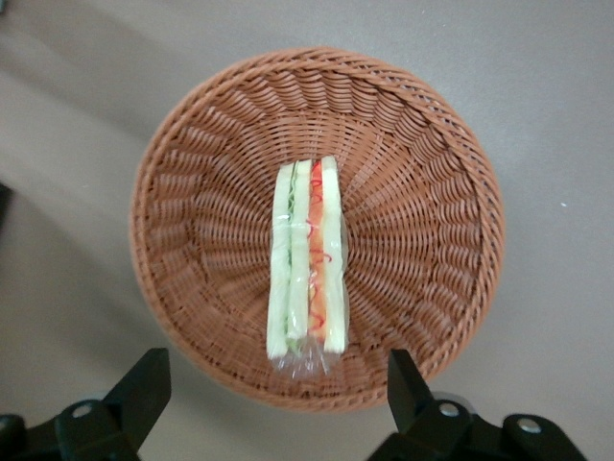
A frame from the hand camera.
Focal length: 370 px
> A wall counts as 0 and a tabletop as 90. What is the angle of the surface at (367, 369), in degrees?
37°
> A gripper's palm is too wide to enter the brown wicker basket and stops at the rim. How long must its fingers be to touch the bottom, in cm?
4.3 cm
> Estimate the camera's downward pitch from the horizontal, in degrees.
74°
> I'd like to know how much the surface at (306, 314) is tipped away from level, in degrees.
42°
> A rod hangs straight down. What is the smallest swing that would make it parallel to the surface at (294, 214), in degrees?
50°
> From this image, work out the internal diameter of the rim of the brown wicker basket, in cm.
27.4 cm
